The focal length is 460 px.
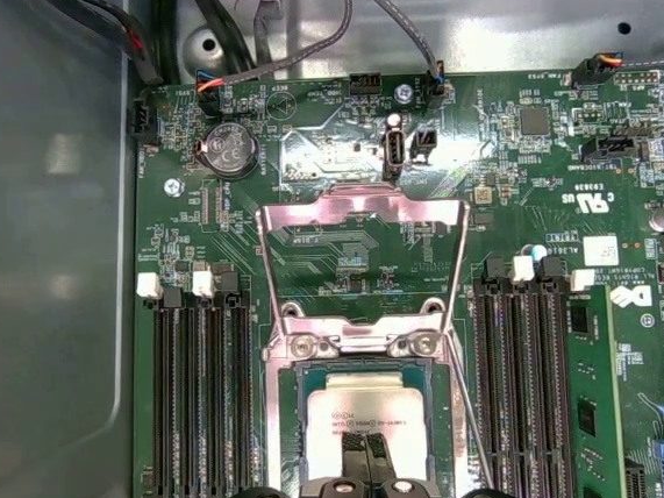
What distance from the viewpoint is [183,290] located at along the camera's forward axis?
0.167 meters

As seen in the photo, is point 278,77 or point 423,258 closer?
point 423,258

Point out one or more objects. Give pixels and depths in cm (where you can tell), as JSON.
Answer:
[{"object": "motherboard", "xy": [315, 148], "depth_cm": 18.7}, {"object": "cpu cover", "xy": [361, 206]}]

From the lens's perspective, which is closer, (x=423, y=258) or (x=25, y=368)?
(x=25, y=368)

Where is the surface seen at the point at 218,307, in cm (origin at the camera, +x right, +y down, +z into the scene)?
(-4.4, 2.3, 17.7)

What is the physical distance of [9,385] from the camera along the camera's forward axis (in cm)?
12.0

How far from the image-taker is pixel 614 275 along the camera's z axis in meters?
0.176

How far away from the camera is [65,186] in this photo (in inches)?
5.77

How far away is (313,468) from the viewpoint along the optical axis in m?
0.163

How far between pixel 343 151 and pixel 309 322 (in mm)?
69

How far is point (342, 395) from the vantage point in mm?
168

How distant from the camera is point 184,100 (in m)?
0.192

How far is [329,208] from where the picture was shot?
0.132m

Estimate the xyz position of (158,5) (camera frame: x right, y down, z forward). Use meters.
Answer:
(-0.078, -0.110, 0.208)

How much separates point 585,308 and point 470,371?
1.82 inches

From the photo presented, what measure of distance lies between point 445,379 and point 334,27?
0.159 meters

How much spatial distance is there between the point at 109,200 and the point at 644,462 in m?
0.223

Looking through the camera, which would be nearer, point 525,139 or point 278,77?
point 525,139
